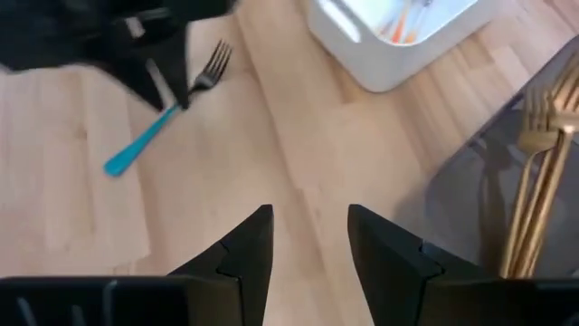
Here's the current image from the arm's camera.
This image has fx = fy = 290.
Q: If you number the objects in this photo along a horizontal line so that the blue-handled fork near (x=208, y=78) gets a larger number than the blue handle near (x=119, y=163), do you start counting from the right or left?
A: Left
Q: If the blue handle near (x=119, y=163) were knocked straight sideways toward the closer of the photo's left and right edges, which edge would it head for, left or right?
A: Left
